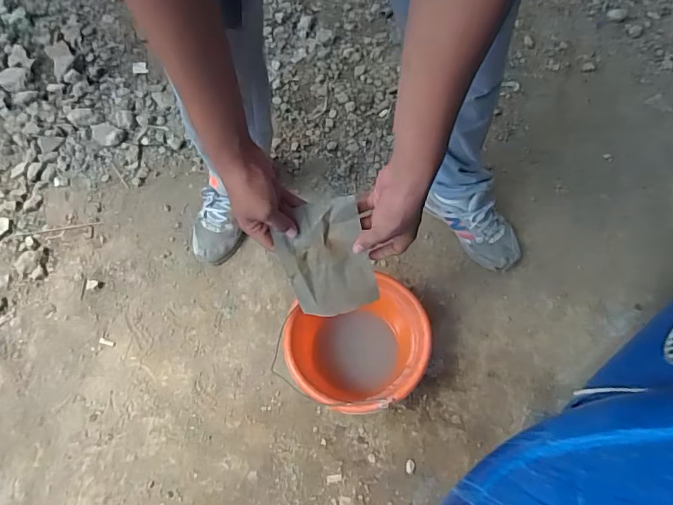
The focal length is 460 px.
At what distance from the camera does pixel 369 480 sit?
2.771 feet

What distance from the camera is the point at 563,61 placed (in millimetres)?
1206

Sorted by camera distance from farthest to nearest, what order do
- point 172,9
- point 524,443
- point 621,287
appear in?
point 621,287 > point 524,443 > point 172,9

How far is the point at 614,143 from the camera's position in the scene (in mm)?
1110

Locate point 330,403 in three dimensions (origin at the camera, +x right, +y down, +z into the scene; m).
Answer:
(-0.010, 0.242, 0.740)

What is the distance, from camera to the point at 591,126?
3.721 feet

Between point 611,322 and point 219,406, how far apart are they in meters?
0.79

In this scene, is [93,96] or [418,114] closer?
[418,114]

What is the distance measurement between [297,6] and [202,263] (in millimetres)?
791

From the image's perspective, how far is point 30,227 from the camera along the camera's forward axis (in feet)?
3.35

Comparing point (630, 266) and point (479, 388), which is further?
point (630, 266)

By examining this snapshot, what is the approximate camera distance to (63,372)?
2.996 ft

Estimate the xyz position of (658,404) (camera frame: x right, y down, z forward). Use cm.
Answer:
(37.0, 17.4, 54.1)

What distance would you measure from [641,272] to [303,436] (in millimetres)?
764

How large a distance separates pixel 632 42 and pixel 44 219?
5.007 feet

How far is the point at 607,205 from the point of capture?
3.443ft

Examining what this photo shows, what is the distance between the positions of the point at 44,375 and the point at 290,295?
1.698 ft

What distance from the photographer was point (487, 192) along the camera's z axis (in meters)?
0.93

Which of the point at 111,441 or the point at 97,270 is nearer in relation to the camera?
the point at 111,441

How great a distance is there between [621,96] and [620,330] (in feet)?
1.98

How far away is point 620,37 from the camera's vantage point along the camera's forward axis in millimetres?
1234

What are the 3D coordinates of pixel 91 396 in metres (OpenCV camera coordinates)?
(-0.485, 0.286, 0.900)

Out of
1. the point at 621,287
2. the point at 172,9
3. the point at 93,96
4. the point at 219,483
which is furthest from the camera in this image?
the point at 93,96
